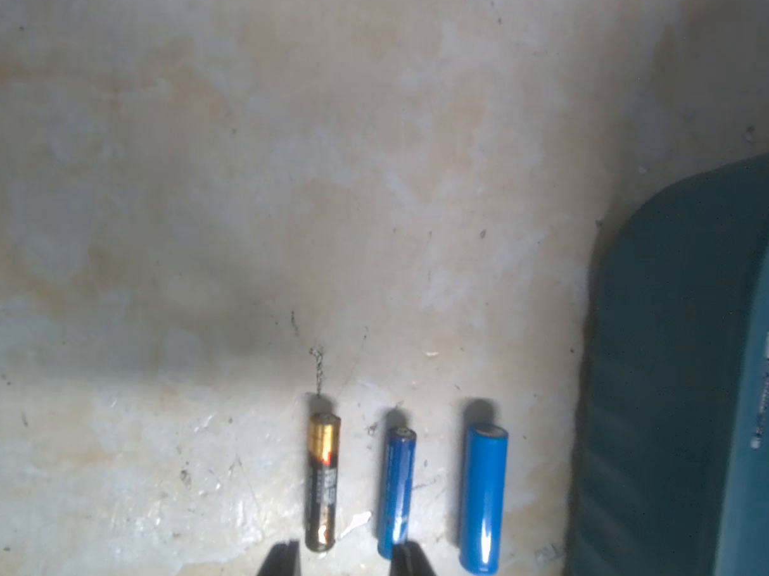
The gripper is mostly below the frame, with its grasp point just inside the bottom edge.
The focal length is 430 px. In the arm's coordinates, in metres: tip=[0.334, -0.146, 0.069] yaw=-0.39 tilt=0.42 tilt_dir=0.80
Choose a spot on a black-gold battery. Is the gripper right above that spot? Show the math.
Black-gold battery: at (322, 424)
Going straight down, the gripper lands at: (336, 471)
Error right in the image ≈ -0.004 m
Error up in the image ≈ 0.016 m
Image right, in the arm's axes = (cos(yaw), sin(yaw)) = (cos(-0.39), sin(-0.39)) = (0.925, -0.380)
Image up, in the arm's axes = (-sin(yaw), cos(yaw)) = (0.380, 0.925)
Move = error right × image right + error up × image up = -0.004 × (0.925, -0.380) + 0.016 × (0.380, 0.925) = (0.002, 0.016) m
Goal = tip + move = (0.334, -0.146) + (0.002, 0.016) = (0.336, -0.130) m
Distance to move = √(0.002² + 0.016²) = 0.016 m
Lined up (within 0.02 m)? 0.016 < 0.02, so yes
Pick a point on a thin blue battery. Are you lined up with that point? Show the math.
Thin blue battery: at (402, 440)
Going straight down, the gripper lands at: (336, 471)
Error right in the image ≈ 0.022 m
Error up in the image ≈ 0.009 m
Image right, in the arm's axes = (cos(yaw), sin(yaw)) = (cos(-0.39), sin(-0.39)) = (0.925, -0.380)
Image up, in the arm's axes = (-sin(yaw), cos(yaw)) = (0.380, 0.925)
Move = error right × image right + error up × image up = 0.022 × (0.925, -0.380) + 0.009 × (0.380, 0.925) = (0.024, 0.000) m
Goal = tip + move = (0.334, -0.146) + (0.024, 0.000) = (0.358, -0.146) m
Distance to move = √(0.024² + 0.000²) = 0.024 m
Lined up (within 0.02 m)? 0.024 ≥ 0.02, so no
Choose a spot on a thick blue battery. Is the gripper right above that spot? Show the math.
Thick blue battery: at (487, 437)
Going straight down, the gripper lands at: (336, 471)
Error right in the image ≈ 0.051 m
Error up in the image ≈ 0.009 m
Image right, in the arm's axes = (cos(yaw), sin(yaw)) = (cos(-0.39), sin(-0.39)) = (0.925, -0.380)
Image up, in the arm's axes = (-sin(yaw), cos(yaw)) = (0.380, 0.925)
Move = error right × image right + error up × image up = 0.051 × (0.925, -0.380) + 0.009 × (0.380, 0.925) = (0.051, -0.011) m
Goal = tip + move = (0.334, -0.146) + (0.051, -0.011) = (0.385, -0.157) m
Distance to move = √(0.051² + (-0.011)²) = 0.052 m
Lined up (within 0.02 m)? 0.052 ≥ 0.02, so no
